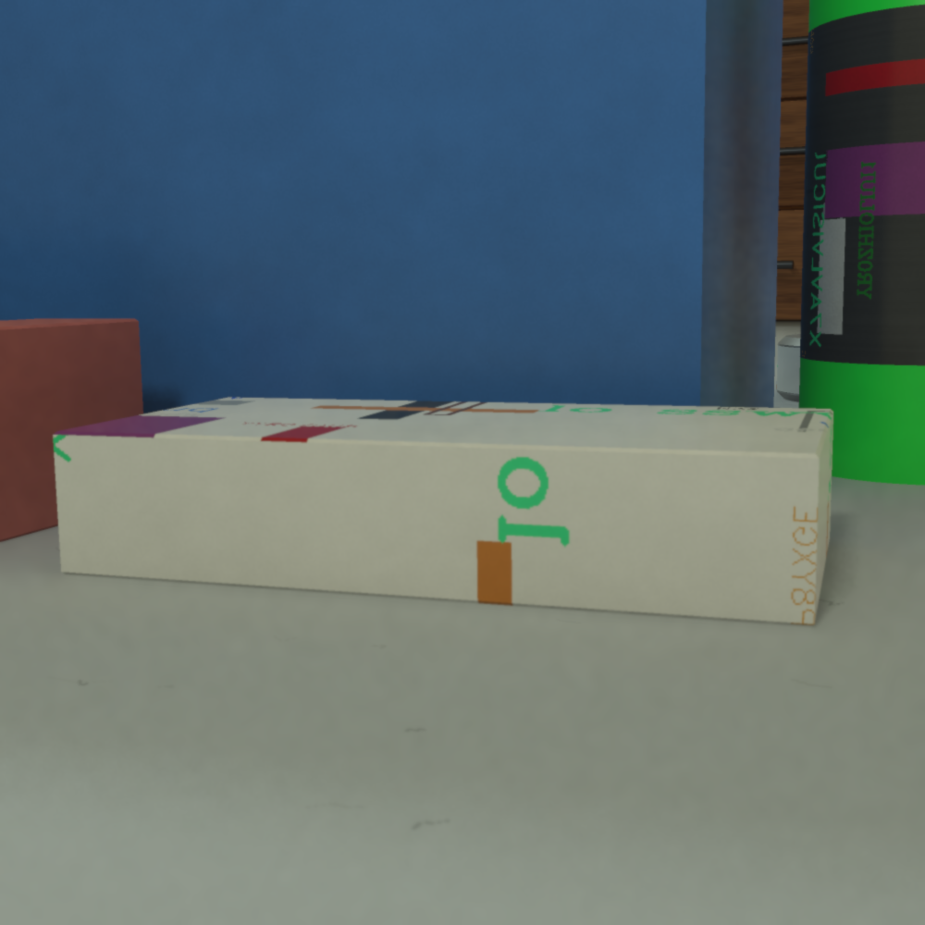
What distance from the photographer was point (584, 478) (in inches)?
10.52

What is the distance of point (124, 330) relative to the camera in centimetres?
39.7

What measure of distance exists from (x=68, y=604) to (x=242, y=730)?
0.097 metres

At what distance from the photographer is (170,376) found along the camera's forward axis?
17.32 inches

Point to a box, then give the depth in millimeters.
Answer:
[462,502], 276 millimeters

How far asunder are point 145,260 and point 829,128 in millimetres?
239

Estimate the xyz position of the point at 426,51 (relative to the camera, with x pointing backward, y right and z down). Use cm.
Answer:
(-39.5, -1.1, -12.8)

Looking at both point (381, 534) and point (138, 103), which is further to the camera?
point (138, 103)

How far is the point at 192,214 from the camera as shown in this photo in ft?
1.406

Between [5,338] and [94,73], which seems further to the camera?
[94,73]

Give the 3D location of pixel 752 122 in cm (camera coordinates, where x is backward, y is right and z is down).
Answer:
(-51.1, 11.7, -13.7)

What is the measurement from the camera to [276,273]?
0.422 meters

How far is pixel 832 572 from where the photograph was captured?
30.4 cm

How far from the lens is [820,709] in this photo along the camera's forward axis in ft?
0.686

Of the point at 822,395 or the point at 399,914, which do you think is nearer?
the point at 399,914

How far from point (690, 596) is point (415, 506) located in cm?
6.3

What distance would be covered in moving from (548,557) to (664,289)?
14.0cm

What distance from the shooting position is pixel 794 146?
1704mm
